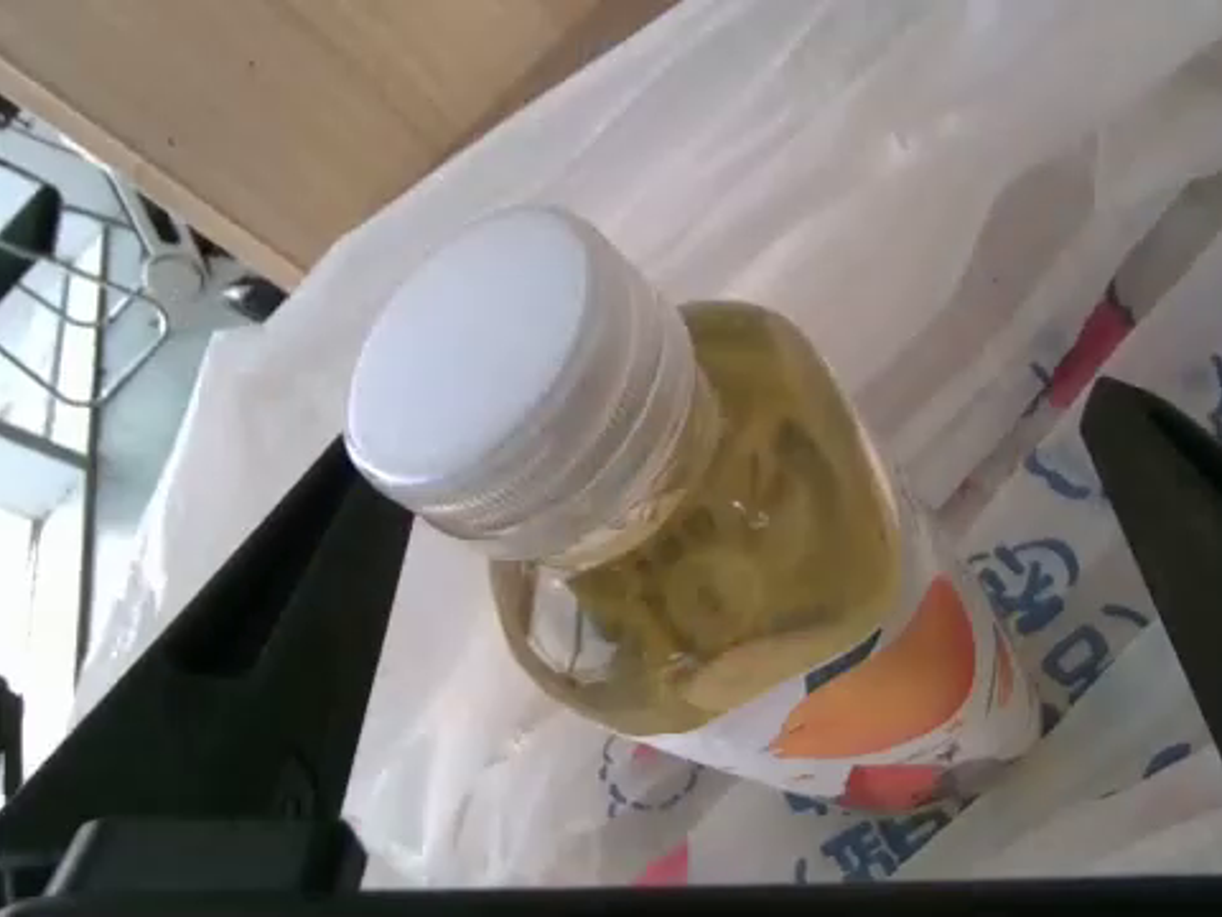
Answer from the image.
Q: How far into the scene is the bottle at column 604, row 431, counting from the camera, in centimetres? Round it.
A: 9 centimetres or so.
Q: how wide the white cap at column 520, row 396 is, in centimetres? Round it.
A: That'd be about 3 centimetres.
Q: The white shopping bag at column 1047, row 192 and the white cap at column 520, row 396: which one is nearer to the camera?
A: the white cap
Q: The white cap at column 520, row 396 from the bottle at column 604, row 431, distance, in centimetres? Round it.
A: Approximately 1 centimetre.
